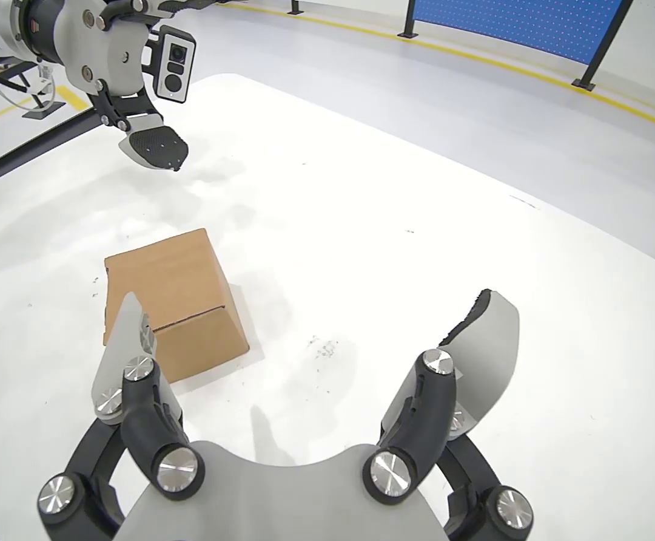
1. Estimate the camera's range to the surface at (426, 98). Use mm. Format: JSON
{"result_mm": 1835}
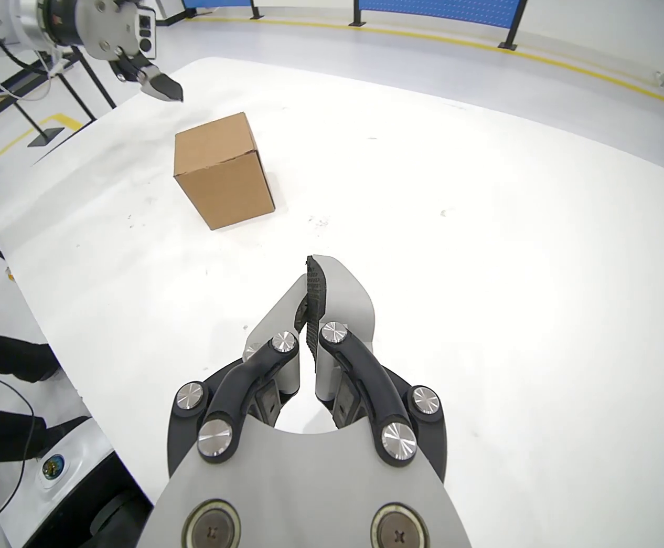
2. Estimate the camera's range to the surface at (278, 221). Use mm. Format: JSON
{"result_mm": 293}
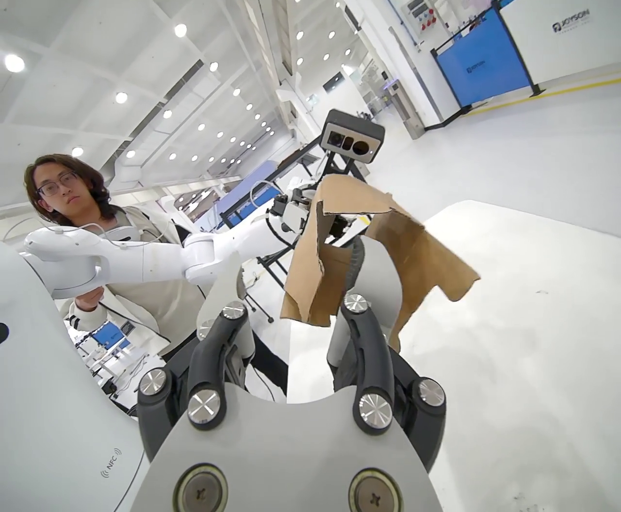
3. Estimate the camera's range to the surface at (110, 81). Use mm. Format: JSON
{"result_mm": 3423}
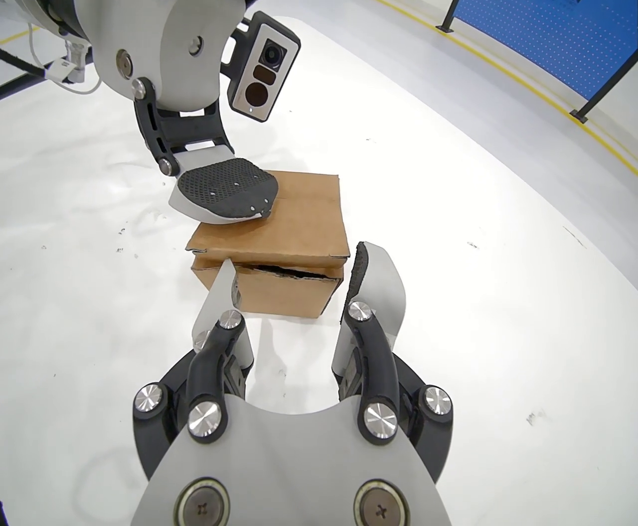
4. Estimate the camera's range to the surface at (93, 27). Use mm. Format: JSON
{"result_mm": 99}
